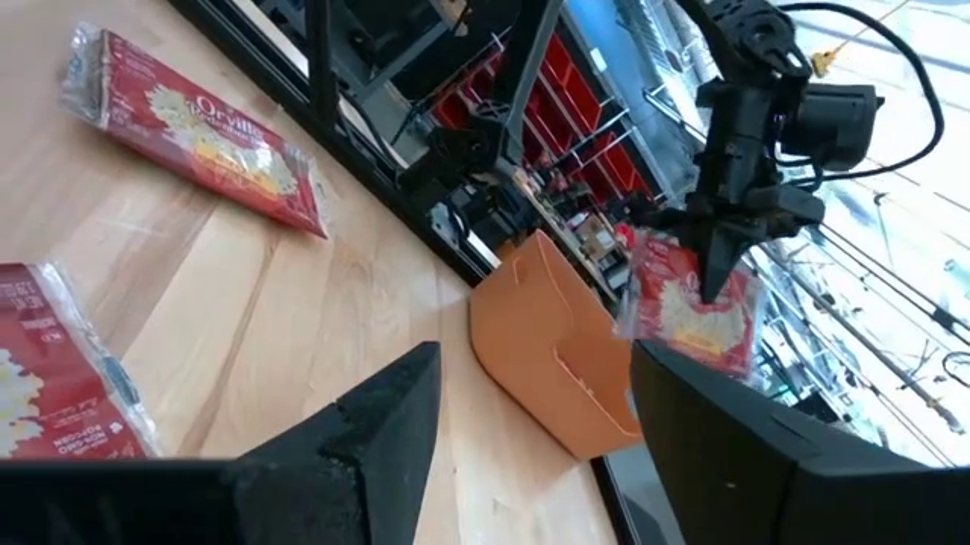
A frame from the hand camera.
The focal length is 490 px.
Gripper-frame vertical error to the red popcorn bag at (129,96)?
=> Move 0.054 m up.
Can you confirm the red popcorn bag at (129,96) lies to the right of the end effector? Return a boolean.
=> False
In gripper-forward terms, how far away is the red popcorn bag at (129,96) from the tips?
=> Estimated 0.202 m.
